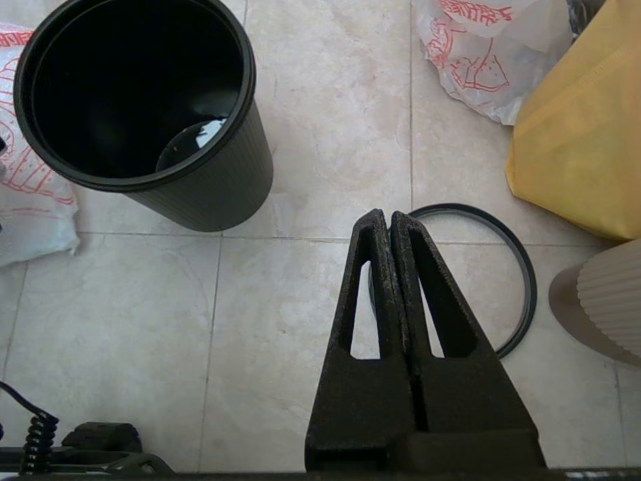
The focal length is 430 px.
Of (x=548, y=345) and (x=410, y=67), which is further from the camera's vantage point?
(x=410, y=67)

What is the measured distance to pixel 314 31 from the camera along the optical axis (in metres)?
0.77

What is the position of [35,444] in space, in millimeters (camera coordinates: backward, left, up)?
(-398, 253, -182)

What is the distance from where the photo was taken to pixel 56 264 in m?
0.71

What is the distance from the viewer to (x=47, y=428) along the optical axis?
0.40 metres

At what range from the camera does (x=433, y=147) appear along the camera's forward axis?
0.71 meters

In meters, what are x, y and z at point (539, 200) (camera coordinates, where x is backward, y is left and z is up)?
(-0.623, -0.330, 0.060)

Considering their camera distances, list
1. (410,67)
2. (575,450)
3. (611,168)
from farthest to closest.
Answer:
(410,67), (575,450), (611,168)

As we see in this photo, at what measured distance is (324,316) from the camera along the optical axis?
0.66 m

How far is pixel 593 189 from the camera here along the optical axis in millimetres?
540

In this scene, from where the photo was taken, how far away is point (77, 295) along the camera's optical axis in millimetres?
698

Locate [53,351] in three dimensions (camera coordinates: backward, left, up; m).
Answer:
(-0.681, 0.407, -0.170)

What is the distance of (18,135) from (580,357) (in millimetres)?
920

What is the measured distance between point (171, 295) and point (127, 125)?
26.1 centimetres

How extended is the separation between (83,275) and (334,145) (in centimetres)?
45.3

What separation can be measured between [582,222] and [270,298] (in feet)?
1.56

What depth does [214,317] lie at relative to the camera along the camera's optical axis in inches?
26.54

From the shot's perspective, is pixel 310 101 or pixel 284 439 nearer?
pixel 284 439

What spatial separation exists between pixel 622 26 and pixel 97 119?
2.123 ft

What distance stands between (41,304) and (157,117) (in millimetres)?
344

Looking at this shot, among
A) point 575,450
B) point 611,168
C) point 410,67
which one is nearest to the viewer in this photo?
point 611,168

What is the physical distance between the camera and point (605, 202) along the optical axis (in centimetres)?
53.4
